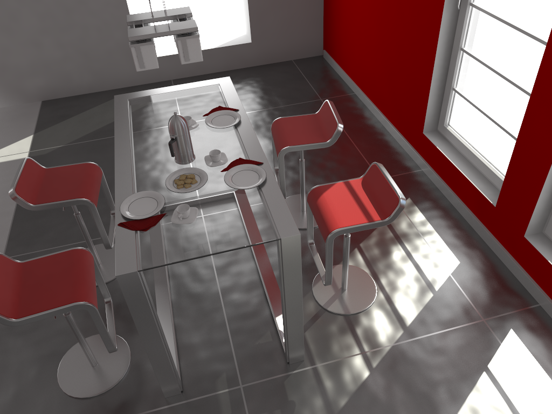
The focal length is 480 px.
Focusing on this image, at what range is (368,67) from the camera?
15.5ft

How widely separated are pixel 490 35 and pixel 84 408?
331 cm

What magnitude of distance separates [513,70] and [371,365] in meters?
1.98

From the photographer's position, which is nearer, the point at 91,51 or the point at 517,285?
the point at 517,285

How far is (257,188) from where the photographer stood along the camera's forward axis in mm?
2369

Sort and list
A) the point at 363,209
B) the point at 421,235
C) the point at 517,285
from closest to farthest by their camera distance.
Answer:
the point at 363,209, the point at 517,285, the point at 421,235

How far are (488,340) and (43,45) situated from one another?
506 centimetres

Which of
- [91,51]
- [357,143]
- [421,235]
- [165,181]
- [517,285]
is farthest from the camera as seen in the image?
[91,51]

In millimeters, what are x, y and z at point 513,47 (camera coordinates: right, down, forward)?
(1447, -969, 2907)

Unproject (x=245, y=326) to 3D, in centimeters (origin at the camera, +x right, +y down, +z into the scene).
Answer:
(-19, 74, 295)

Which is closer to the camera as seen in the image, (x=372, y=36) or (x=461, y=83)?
(x=461, y=83)

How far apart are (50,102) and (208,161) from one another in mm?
3759

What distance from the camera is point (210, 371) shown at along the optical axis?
2728 mm

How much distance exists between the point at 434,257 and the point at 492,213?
1.62 ft

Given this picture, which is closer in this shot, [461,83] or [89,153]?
[461,83]

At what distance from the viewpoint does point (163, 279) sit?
3230 millimetres

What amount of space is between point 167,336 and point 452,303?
5.80ft

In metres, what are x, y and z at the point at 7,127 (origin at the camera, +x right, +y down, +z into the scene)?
(-2.84, -0.84, 5.05)

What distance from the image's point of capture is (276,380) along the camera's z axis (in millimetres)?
2660

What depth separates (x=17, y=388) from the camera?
8.89ft

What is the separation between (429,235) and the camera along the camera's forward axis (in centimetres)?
346

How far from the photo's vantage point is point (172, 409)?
257cm

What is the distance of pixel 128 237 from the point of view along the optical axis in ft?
7.05
